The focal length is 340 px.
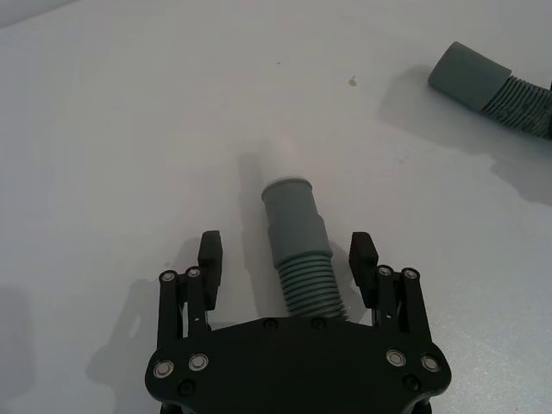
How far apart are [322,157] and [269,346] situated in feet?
0.350

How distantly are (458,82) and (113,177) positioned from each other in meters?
0.203

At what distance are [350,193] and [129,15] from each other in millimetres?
164

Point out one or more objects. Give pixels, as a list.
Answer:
- short pipe (294, 225)

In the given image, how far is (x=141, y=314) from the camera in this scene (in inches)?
5.38

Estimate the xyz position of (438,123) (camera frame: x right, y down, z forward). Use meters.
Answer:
(0.100, -0.052, 0.206)

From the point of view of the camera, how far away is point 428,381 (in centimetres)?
8.6

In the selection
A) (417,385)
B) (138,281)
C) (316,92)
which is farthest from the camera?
(316,92)

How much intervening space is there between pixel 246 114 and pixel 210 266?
85 millimetres

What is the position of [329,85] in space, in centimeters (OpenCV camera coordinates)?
(3.2, -7.2, 19.8)

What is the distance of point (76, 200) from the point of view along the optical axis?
0.486ft

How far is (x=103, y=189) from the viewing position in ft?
0.501

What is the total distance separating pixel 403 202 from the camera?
174 mm

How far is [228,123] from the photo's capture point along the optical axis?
177mm

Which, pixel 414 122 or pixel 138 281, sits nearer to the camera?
pixel 138 281

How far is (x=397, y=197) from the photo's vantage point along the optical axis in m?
0.174

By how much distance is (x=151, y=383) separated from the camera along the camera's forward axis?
0.087 m

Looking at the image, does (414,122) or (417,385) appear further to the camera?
(414,122)
